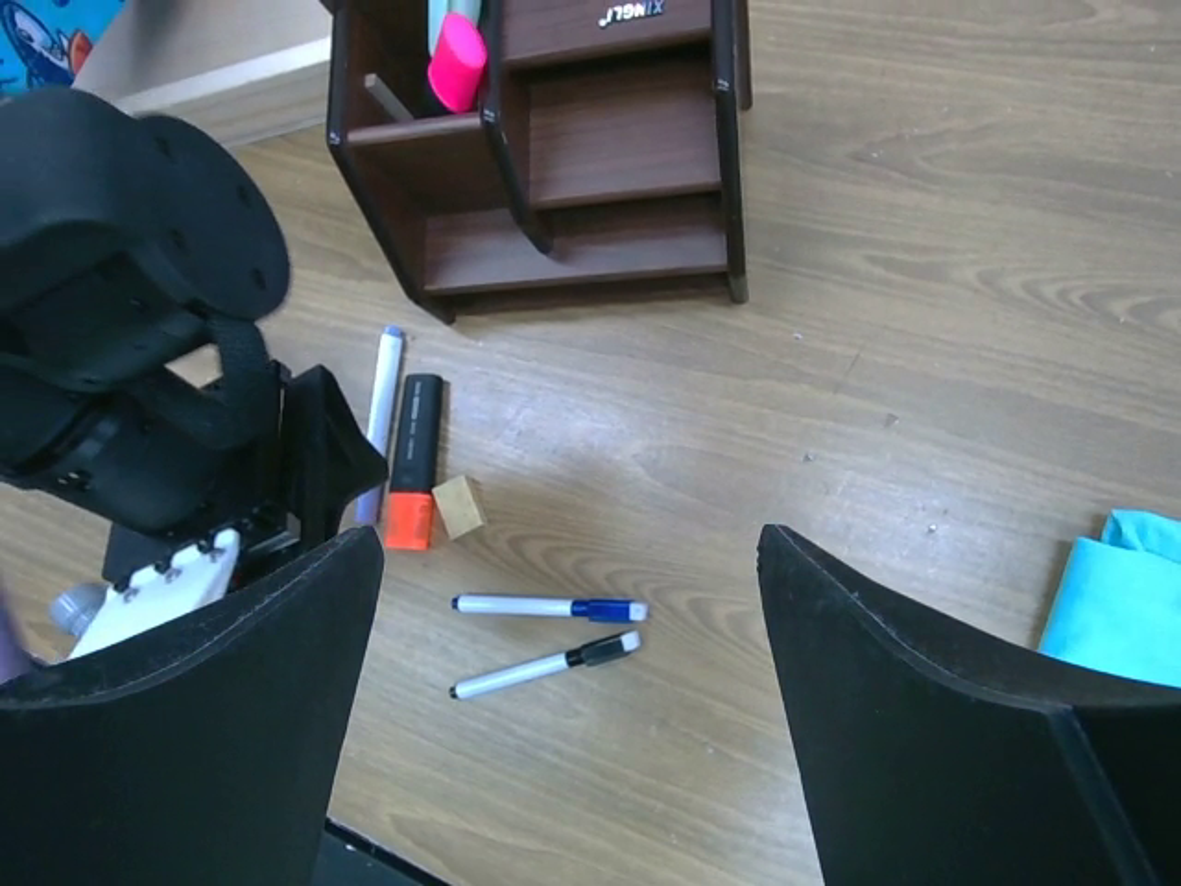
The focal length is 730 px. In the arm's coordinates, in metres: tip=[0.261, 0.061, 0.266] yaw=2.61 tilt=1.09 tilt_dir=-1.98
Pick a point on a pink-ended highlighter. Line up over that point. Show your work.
Pink-ended highlighter: pixel (454, 65)
Going straight down, the gripper lands at: (696, 575)
Gap right in the picture ≈ -0.077 m
Gap up in the picture ≈ 0.210 m
Picture right, in the arm's axes = (cos(yaw), sin(yaw)) = (cos(2.61), sin(2.61)) = (-0.862, 0.507)
Picture up, in the arm's axes = (-sin(yaw), cos(yaw)) = (-0.507, -0.862)
Move = gap right × picture right + gap up × picture up = -0.077 × (-0.862, 0.507) + 0.210 × (-0.507, -0.862) = (-0.040, -0.220) m
Goal = tip + move = (0.261, 0.061) + (-0.040, -0.220) = (0.221, -0.159) m
Length of the move = √((-0.040)² + (-0.220)²) = 0.224 m
Lined up before moving (within 0.02 m)? 0.224 ≥ 0.02, so no
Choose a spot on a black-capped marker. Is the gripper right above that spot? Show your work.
Black-capped marker: pixel (547, 667)
Going straight down, the gripper lands at: (696, 575)
Gap right in the picture ≈ -0.082 m
Gap up in the picture ≈ -0.048 m
Picture right, in the arm's axes = (cos(yaw), sin(yaw)) = (cos(2.61), sin(2.61)) = (-0.862, 0.507)
Picture up, in the arm's axes = (-sin(yaw), cos(yaw)) = (-0.507, -0.862)
Move = gap right × picture right + gap up × picture up = -0.082 × (-0.862, 0.507) + (-0.048) × (-0.507, -0.862) = (0.095, 0.000) m
Goal = tip + move = (0.261, 0.061) + (0.095, 0.000) = (0.356, 0.061) m
Length of the move = √(0.095² + 0.000²) = 0.095 m
Lined up (within 0.02 m)? 0.095 ≥ 0.02, so no
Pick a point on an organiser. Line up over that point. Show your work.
Organiser: pixel (609, 185)
Going straight down, the gripper lands at: (696, 575)
Gap right in the picture ≈ -0.024 m
Gap up in the picture ≈ 0.181 m
Picture right, in the arm's axes = (cos(yaw), sin(yaw)) = (cos(2.61), sin(2.61)) = (-0.862, 0.507)
Picture up, in the arm's axes = (-sin(yaw), cos(yaw)) = (-0.507, -0.862)
Move = gap right × picture right + gap up × picture up = -0.024 × (-0.862, 0.507) + 0.181 × (-0.507, -0.862) = (-0.071, -0.168) m
Goal = tip + move = (0.261, 0.061) + (-0.071, -0.168) = (0.190, -0.107) m
Length of the move = √((-0.071)² + (-0.168)²) = 0.182 m
Lined up before moving (within 0.02 m)? 0.182 ≥ 0.02, so no
